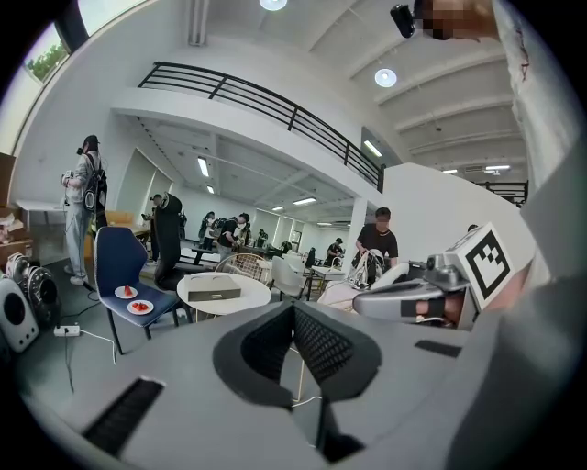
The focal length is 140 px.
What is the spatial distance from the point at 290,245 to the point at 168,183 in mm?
5495

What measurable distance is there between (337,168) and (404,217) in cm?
217.7

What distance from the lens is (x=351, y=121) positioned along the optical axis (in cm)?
309.2

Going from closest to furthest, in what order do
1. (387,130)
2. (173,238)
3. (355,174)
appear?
(173,238), (355,174), (387,130)

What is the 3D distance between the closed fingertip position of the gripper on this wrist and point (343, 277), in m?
3.19

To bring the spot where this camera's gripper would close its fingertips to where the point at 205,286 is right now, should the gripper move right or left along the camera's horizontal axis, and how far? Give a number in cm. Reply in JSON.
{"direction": "left", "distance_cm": 38.9}

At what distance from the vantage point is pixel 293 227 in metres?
5.87

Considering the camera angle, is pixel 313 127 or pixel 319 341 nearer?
pixel 319 341

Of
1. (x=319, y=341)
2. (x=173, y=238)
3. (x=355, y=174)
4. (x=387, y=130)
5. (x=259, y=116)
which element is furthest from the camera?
(x=387, y=130)

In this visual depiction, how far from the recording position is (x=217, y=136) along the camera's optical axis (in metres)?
2.01

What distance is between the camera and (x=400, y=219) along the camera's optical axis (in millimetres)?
3033

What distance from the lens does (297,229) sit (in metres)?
5.94

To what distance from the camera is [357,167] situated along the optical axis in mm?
3137

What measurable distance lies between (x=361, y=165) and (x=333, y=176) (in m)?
1.35

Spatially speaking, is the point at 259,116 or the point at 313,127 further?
the point at 313,127

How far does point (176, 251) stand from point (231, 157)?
2.74 metres

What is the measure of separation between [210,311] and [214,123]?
2.35 meters

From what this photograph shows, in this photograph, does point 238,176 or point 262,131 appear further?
point 238,176

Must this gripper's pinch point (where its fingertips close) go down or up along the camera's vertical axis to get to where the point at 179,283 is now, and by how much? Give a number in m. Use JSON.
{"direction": "down", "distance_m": 0.191}

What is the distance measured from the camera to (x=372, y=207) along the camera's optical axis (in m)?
3.41

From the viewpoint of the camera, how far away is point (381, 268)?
4.419 ft

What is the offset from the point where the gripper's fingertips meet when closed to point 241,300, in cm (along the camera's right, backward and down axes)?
(-24.6, -47.6, 25.5)

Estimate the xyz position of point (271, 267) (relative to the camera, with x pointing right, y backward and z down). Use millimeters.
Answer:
(-359, -2208, 543)

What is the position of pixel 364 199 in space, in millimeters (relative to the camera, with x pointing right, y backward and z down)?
(1721, -3066, -837)

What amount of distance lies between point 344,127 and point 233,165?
3103 mm

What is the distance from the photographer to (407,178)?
3.01 m

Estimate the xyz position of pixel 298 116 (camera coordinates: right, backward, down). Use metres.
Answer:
(0.110, -2.265, -2.359)
